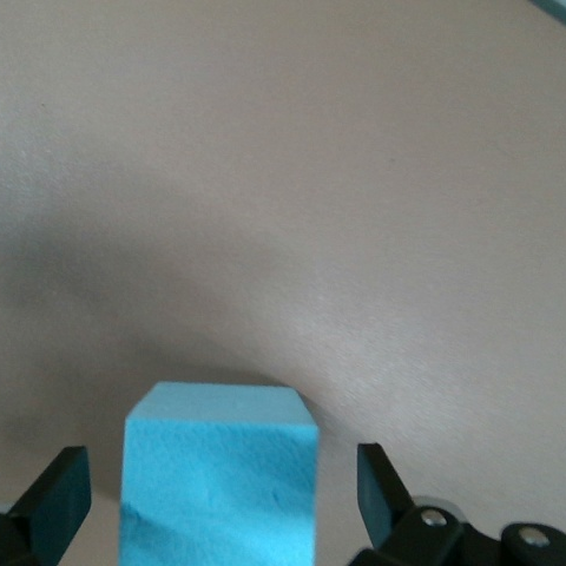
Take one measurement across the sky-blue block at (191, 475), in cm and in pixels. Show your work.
True size ≈ 5.8 cm
Edges: (123, 473), (315, 479)
Size in pixels = √((315 - 123)² + (479 - 473)²) = 192 px
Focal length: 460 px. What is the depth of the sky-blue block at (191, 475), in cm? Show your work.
Depth = focal length × true size / size in pixels = 460 × 5.8 / 192 = 13.9 cm
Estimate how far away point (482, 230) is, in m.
0.208
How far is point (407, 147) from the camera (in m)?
0.207
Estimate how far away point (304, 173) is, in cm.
20.4
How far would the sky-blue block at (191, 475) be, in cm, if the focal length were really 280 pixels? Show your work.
Depth = focal length × true size / size in pixels = 280 × 5.8 / 192 = 8.5 cm
